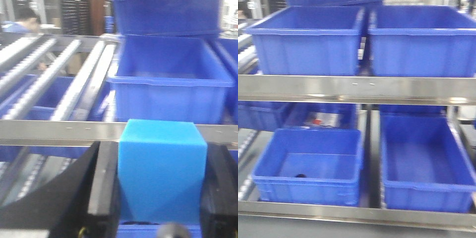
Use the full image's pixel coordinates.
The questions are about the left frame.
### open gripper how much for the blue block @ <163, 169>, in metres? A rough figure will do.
roughly 0.04m

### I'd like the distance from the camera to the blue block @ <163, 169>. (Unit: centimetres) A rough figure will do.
roughly 10cm

